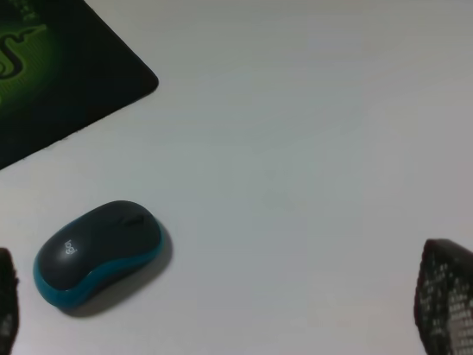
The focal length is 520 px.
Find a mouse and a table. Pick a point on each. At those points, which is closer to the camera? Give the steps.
Mouse: pixel (101, 253), depth ≈ 37.1 cm
Table: pixel (308, 69), depth ≈ 51.8 cm
Compare the depths: 37.1 < 51.8
Closer: mouse
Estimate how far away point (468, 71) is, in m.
0.499
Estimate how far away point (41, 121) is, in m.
0.498
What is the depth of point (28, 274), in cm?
40.5
